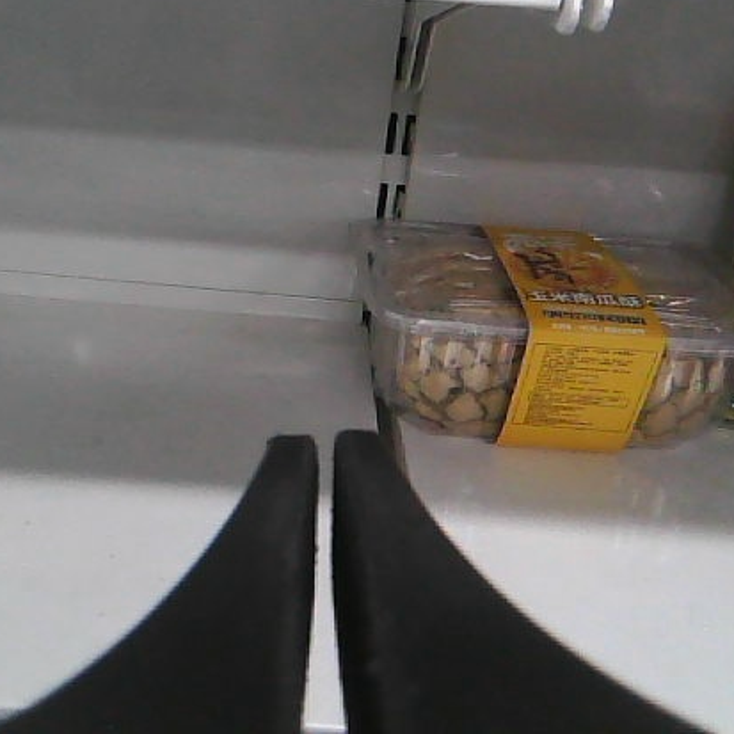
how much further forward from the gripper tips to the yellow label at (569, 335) Around 12.6 in forward.
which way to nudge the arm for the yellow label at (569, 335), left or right Right for the yellow label at (569, 335).
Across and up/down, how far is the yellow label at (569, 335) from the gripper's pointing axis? Move 5.3 in right and 4.8 in down.
